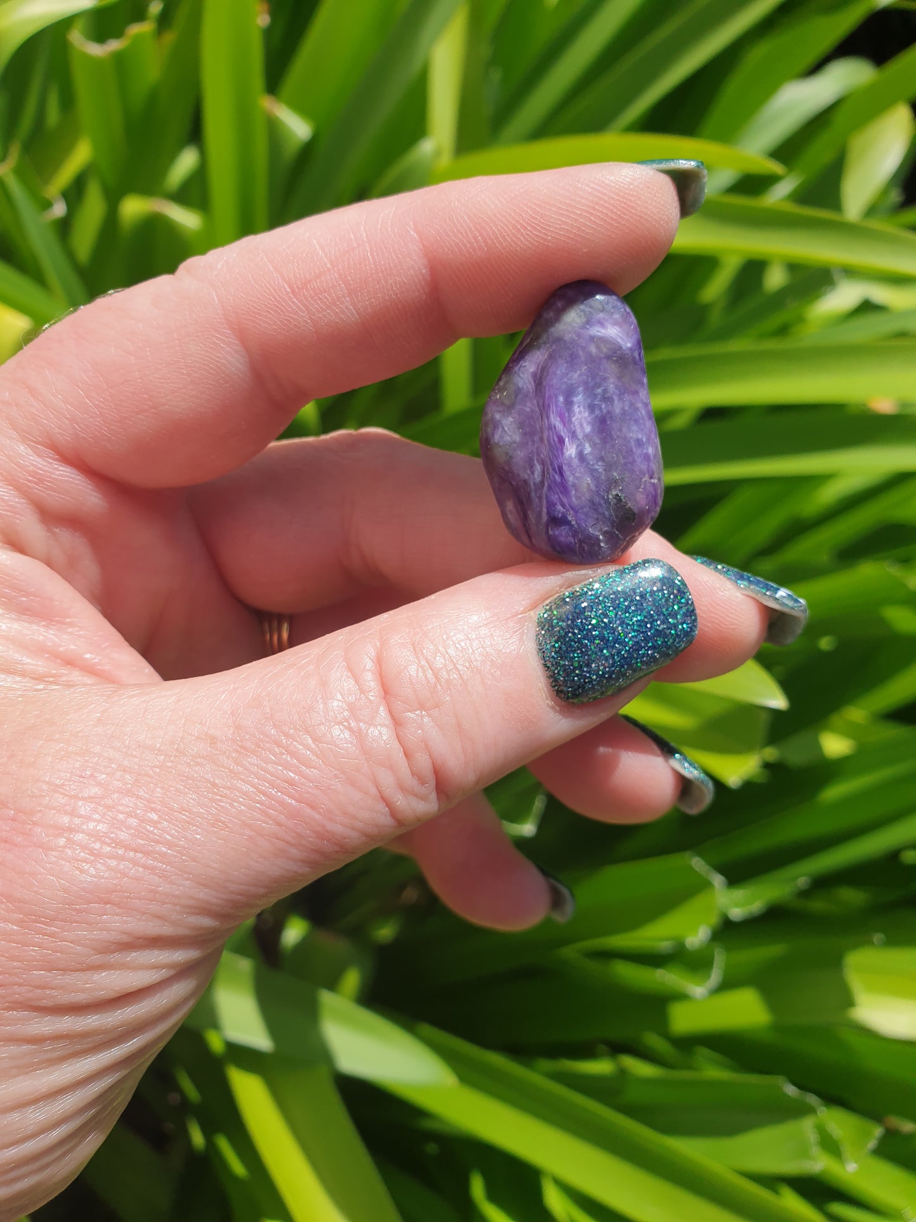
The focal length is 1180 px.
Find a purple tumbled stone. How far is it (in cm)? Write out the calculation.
Pixel: (575, 432)
Endpoints: (575, 561), (580, 280)
Span in the image = √((580 - 575)² + (561 - 280)²) = 281 px
Physical span ≈ 2.8 cm
Depth = focal length × physical span / span in the image = 1180 × 2.8 / 281 = 11.8 cm
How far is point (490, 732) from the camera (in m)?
0.113
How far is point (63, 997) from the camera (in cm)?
10.9
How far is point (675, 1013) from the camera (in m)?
0.162
